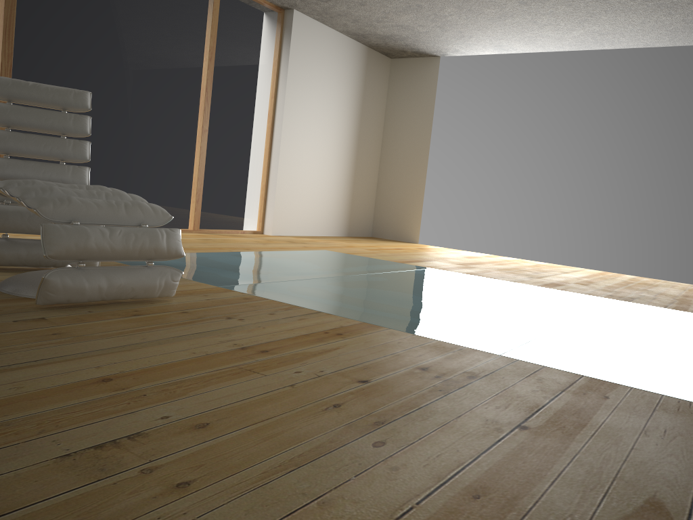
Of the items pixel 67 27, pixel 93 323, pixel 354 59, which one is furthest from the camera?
pixel 354 59

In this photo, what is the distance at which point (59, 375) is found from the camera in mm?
1456

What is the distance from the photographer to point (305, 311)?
257 cm

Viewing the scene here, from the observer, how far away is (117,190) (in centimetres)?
270

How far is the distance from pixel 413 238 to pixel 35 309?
245 inches

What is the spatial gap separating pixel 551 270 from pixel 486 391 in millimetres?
4641

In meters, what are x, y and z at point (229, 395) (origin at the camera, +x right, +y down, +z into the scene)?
(-0.28, 0.37, 1.45)

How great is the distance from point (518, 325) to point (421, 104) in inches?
220

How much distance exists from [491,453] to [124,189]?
4579 millimetres

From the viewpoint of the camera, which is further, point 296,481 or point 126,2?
point 126,2

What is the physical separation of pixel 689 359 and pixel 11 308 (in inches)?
102

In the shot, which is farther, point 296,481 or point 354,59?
point 354,59

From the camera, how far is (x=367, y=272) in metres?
4.20

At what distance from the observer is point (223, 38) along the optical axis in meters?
5.87

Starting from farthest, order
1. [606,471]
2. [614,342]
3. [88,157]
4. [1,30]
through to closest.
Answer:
1. [1,30]
2. [88,157]
3. [614,342]
4. [606,471]

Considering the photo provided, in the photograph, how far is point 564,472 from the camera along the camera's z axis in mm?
1210

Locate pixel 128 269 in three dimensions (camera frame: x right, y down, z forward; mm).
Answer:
(-842, 108, 2323)

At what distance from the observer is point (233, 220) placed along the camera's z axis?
20.7 feet

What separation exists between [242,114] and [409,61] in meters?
2.85

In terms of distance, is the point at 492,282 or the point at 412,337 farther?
the point at 492,282

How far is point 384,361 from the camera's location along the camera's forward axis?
190cm

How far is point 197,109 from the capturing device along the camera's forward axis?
18.8 feet

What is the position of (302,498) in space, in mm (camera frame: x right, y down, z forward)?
(-74, 426, 995)
